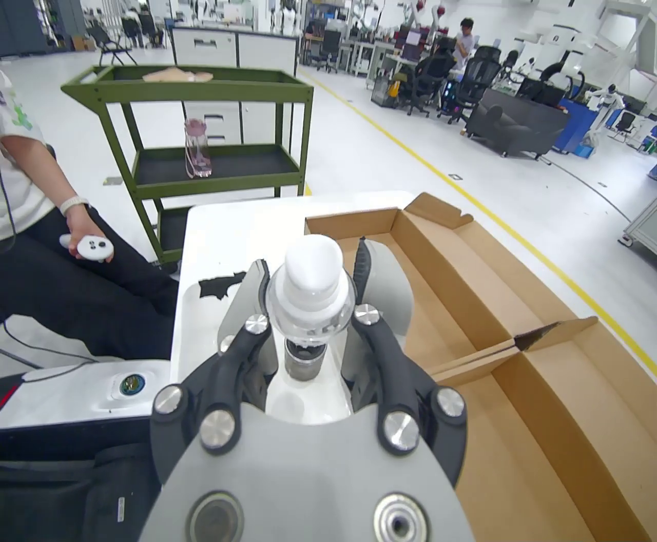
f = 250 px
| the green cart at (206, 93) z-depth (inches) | 28.6 |
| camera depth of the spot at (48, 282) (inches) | 19.6 |
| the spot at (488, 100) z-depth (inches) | 114.9 |
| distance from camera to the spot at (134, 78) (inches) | 32.8 |
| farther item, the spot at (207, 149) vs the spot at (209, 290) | spot at (207, 149) |
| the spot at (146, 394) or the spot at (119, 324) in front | spot at (146, 394) |
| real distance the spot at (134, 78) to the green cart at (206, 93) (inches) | 14.4 |
